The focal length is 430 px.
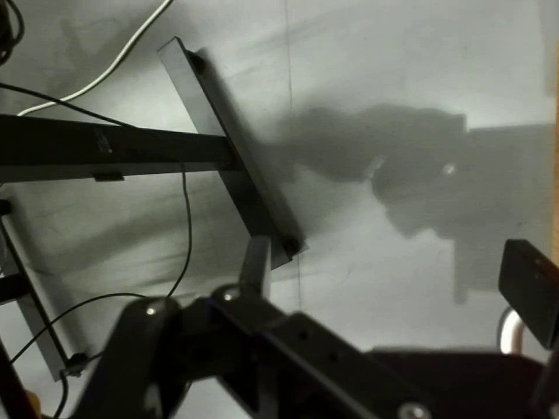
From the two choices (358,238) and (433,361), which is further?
(358,238)

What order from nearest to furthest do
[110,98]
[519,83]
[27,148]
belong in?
[27,148]
[519,83]
[110,98]

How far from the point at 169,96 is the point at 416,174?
2.205 ft

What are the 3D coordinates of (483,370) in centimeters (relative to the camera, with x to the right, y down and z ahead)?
(4.3, 3.4, 8.8)

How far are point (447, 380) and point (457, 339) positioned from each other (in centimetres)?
99.7

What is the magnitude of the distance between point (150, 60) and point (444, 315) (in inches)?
38.92

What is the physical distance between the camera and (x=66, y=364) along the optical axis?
1.362m

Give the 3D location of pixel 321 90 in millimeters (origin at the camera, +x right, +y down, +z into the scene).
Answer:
(100, -282, 1005)

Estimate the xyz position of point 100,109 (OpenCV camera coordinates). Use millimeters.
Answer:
(-499, -282, 1235)

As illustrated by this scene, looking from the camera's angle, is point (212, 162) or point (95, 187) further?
point (95, 187)

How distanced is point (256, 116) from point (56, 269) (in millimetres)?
820

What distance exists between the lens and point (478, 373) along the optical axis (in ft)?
0.284

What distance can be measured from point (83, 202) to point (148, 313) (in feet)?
4.357

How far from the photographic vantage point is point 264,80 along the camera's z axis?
105.7 cm

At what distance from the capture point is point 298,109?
3.383ft

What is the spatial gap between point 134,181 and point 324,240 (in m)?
0.577

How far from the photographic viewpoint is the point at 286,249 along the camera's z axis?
1002 mm

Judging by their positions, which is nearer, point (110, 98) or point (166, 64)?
point (166, 64)

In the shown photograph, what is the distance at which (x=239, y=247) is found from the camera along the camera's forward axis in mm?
1146

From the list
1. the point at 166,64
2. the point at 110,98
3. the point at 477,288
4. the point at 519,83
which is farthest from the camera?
the point at 110,98

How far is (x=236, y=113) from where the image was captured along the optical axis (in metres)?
1.096

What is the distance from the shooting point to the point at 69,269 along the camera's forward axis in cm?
136.3

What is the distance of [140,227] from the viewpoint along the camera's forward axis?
49.36 inches
